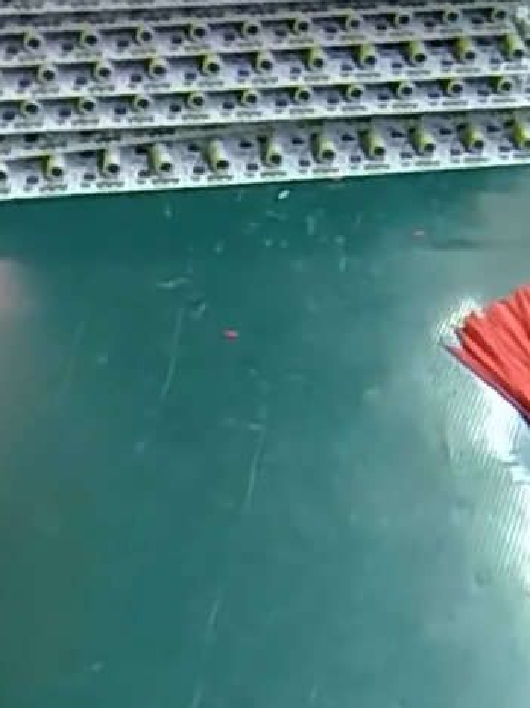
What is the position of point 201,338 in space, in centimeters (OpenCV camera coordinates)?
(-2.2, -0.6, 38.6)

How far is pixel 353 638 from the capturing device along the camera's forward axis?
304 mm

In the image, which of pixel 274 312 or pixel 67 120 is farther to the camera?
pixel 67 120

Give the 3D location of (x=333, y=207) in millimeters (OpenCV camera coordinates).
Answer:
(28, -60, 438)

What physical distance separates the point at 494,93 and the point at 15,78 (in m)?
0.20

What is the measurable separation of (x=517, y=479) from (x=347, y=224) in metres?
0.13

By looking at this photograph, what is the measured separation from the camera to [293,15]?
454 millimetres

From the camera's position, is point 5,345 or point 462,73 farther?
point 462,73

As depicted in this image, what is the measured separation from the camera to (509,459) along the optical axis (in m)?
0.35

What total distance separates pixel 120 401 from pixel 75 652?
0.09 m

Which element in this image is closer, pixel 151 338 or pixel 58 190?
pixel 151 338

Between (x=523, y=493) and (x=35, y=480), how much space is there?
0.15 metres

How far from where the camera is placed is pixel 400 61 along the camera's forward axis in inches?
17.99

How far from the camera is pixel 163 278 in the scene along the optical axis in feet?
1.32

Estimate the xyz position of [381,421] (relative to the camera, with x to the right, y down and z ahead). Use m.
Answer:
(0.039, 0.022, 0.362)

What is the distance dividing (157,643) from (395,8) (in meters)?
0.29

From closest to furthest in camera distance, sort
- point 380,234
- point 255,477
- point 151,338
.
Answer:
1. point 255,477
2. point 151,338
3. point 380,234

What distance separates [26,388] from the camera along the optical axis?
37.2 centimetres

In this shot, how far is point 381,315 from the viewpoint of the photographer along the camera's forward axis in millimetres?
402

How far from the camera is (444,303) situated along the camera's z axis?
40.4 centimetres

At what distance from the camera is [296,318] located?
0.40 m

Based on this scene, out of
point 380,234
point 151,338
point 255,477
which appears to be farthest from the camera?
point 380,234

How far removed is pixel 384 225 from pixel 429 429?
106 millimetres
